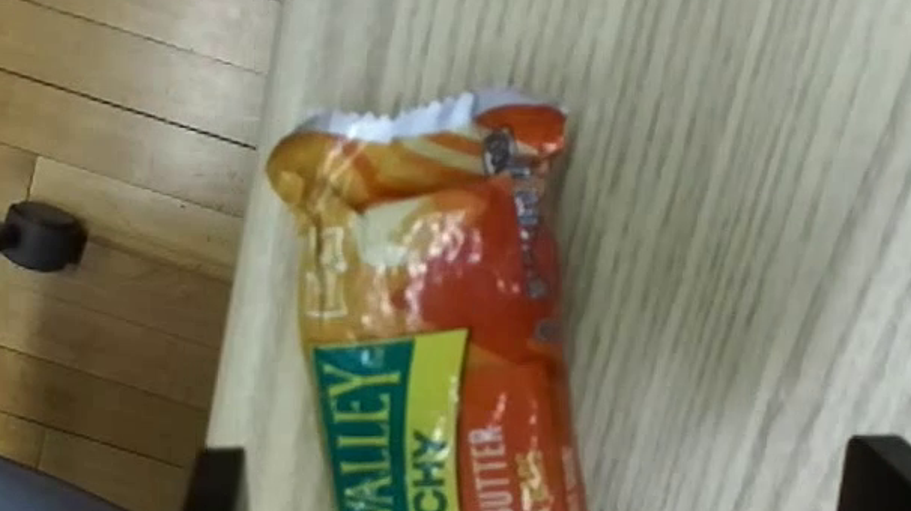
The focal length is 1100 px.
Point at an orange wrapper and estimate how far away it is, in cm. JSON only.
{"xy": [411, 188], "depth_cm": 16.8}
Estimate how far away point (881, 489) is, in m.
0.15
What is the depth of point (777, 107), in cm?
17.5
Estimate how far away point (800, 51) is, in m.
0.17
